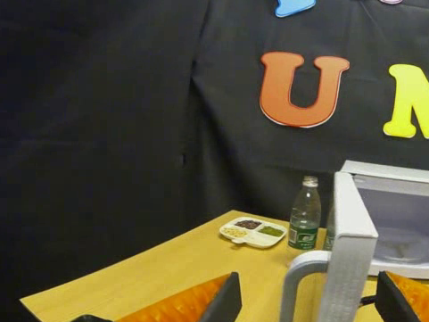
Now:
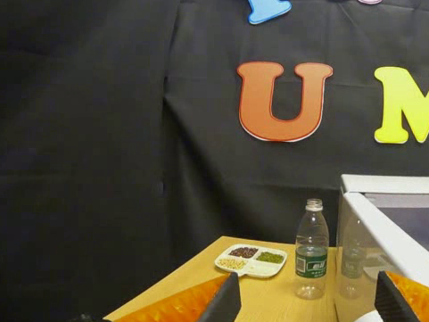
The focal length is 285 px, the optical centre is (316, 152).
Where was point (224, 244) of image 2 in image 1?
[231, 217]
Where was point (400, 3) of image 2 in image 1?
[419, 4]
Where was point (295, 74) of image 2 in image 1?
[314, 65]
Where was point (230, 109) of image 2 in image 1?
[252, 94]
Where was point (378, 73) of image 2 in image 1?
[393, 70]
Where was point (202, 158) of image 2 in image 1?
[222, 137]
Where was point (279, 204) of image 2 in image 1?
[288, 185]
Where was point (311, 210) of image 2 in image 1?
[307, 186]
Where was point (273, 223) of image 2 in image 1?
[281, 201]
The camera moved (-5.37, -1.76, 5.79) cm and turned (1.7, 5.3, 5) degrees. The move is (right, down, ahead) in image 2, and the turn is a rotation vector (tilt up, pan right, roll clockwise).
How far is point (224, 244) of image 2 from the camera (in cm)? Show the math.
Match in image 1: (231, 217)
Lens distortion: too large to triangulate
Depth by eye ≈ 68.5 cm
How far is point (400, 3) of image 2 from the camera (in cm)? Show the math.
Match in image 1: (419, 4)
Lens distortion: too large to triangulate
Depth by eye ≈ 90.4 cm
